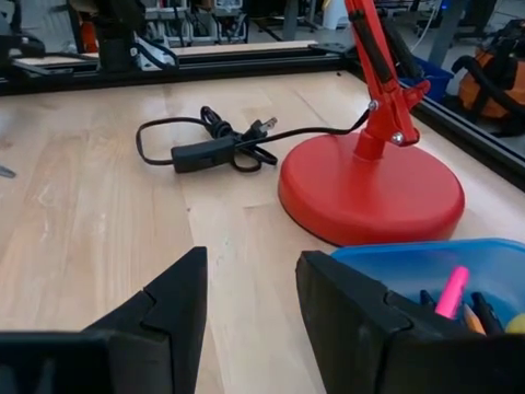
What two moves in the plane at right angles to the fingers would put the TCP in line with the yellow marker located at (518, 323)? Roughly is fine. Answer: 6 inches to the right, 3 inches down.
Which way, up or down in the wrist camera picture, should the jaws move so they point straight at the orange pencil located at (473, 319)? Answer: Down.
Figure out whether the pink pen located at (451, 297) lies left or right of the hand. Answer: Right.
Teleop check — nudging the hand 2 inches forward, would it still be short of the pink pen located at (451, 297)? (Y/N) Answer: Y.
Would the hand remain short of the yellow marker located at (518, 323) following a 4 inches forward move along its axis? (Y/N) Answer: N.
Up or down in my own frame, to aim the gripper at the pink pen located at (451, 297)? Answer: Down.
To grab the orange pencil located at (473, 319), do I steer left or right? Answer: Right.
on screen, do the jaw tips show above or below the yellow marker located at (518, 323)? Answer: Above.
